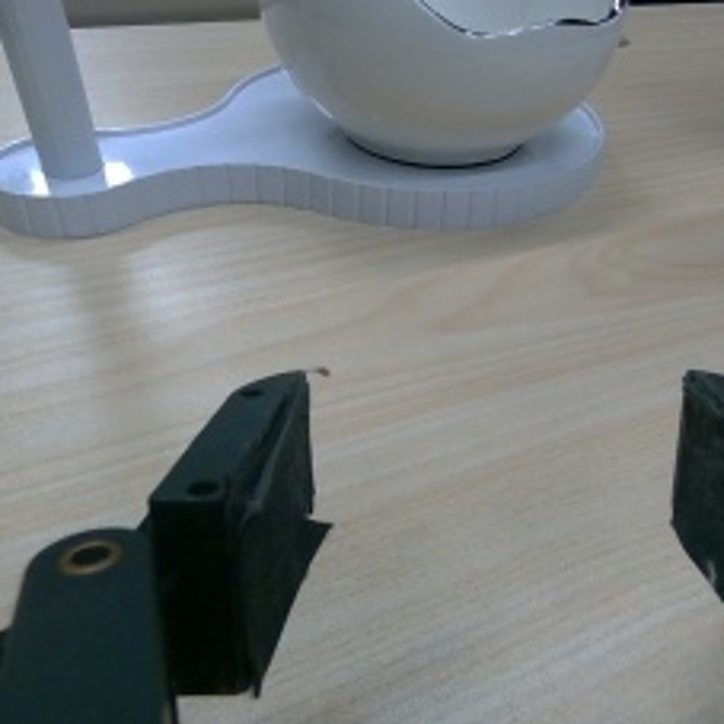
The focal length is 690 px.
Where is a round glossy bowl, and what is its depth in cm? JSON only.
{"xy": [441, 71], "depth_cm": 22.2}
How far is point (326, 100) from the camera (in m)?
0.247
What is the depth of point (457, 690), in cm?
12.6
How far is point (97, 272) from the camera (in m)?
0.220
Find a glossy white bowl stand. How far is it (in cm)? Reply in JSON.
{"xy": [74, 183], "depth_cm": 23.6}
